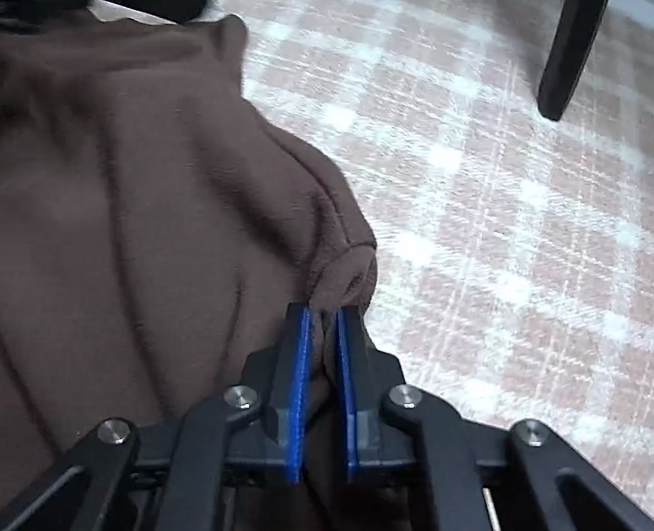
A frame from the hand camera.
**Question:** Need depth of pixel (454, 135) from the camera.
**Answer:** 16.7 centimeters

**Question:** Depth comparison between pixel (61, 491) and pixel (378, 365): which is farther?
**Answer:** pixel (378, 365)

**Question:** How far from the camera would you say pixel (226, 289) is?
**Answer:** 13.3 centimeters

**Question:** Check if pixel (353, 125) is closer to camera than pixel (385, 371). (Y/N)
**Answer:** N

